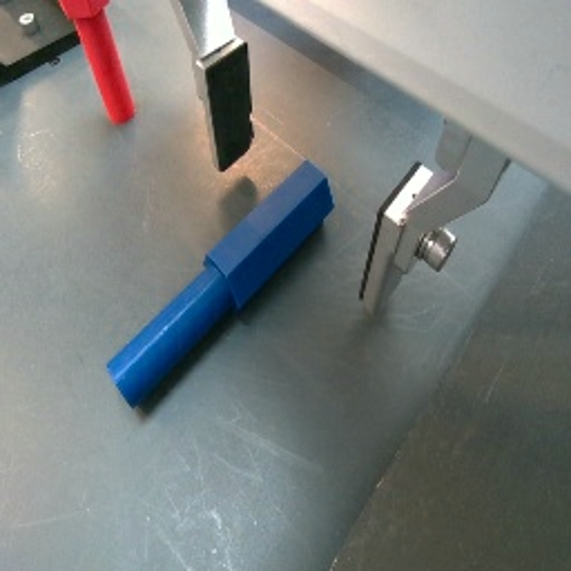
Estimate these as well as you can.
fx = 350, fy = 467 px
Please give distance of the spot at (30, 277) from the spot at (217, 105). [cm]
10.1 cm
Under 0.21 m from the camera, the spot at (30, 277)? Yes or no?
Yes
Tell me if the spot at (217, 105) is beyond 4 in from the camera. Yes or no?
Yes
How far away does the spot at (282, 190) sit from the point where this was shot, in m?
0.143 m
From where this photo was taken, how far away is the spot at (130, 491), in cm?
11.3 cm
